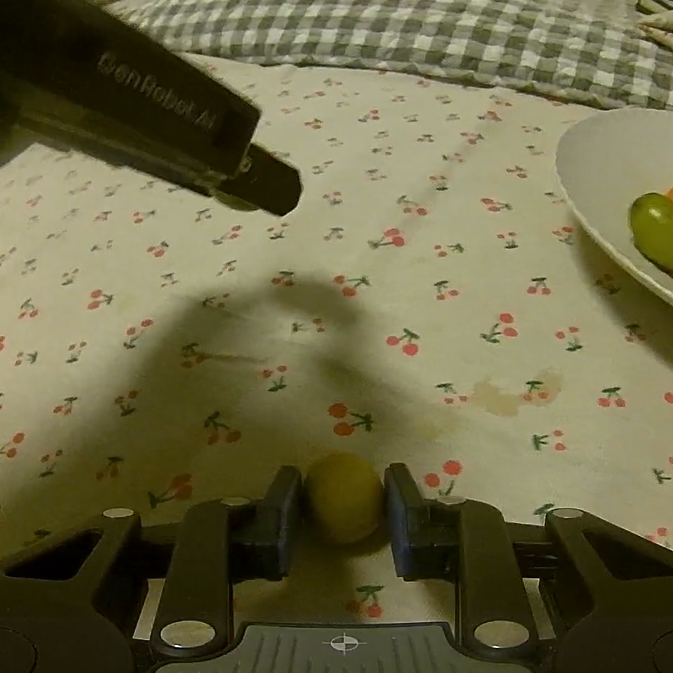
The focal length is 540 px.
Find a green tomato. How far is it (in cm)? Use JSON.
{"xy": [661, 227], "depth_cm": 19.3}
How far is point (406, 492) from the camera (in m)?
0.111
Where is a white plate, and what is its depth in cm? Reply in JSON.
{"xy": [618, 156], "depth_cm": 25.9}
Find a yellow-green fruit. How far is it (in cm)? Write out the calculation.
Pixel: (343, 488)
Edge pixels: (343, 453), (343, 544)
Apparent size = 544 - 453 = 91 px
True size ~ 2.3 cm
Depth = focal length * true size / apparent size = 540 * 2.3 / 91 = 13.6 cm
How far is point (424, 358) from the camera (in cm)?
21.0
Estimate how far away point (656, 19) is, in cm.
33.1
